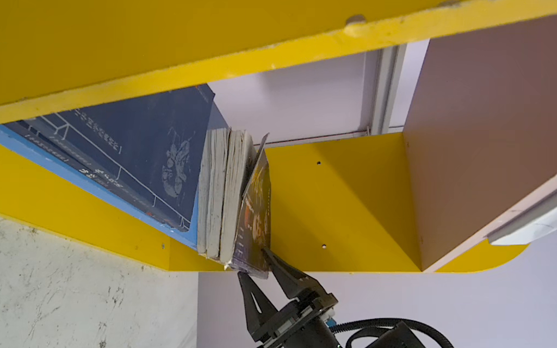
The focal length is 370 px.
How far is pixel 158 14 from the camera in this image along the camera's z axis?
0.431ft

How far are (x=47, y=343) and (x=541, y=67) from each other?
0.440 m

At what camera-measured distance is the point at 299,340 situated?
432mm

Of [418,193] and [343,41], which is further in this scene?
[418,193]

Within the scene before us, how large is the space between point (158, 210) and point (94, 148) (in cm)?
8.8

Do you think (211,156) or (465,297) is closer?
(211,156)

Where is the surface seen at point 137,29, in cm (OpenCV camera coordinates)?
(-5.3, -5.1, 13.1)

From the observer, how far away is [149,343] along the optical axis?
53.8 cm

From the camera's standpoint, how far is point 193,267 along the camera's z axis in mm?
609

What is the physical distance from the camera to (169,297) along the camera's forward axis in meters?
0.632

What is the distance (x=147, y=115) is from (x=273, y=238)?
399 millimetres

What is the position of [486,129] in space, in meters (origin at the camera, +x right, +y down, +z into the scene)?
(0.144, -0.029, 0.318)

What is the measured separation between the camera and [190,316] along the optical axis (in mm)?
711

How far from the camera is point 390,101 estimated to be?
69.4cm

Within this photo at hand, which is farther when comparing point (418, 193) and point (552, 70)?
point (418, 193)

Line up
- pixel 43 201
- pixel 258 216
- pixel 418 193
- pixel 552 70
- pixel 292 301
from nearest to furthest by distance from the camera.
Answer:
pixel 552 70
pixel 43 201
pixel 292 301
pixel 258 216
pixel 418 193

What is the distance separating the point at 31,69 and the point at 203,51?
7.8 cm

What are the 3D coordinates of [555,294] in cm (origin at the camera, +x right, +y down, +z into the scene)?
(45.2, 19.6, 76.2)

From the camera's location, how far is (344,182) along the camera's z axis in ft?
2.031

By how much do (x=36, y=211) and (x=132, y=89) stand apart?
27.5 centimetres

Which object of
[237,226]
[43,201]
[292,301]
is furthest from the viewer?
[292,301]

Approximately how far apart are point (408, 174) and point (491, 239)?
0.263m

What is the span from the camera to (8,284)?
290 mm
